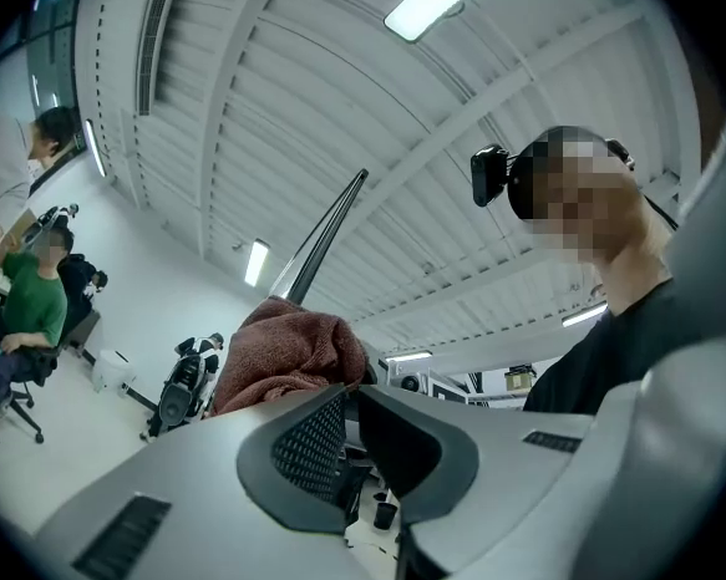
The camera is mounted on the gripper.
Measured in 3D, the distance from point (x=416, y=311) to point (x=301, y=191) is 2.08 m.
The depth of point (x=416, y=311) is 2.60 m.
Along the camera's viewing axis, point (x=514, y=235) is 1.47 m out.
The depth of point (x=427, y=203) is 1.48 m.
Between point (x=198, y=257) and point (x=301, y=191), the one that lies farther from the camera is point (x=198, y=257).
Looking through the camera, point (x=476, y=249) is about 1.73 m away.
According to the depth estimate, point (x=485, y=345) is 3.05 m from the camera.
